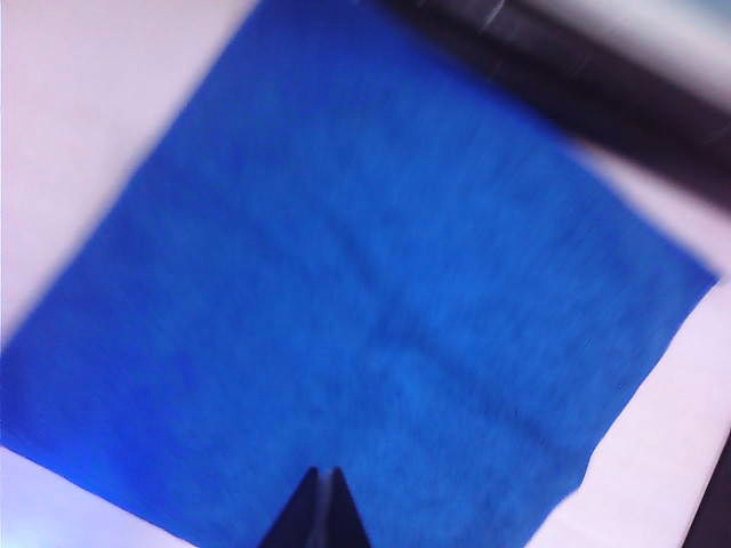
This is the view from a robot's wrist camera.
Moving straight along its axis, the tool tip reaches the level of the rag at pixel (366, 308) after 17 centimetres.
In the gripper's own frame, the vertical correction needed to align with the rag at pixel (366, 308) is 8 centimetres down.
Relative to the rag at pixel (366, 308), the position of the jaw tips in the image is lower.
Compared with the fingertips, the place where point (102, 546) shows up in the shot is lower.
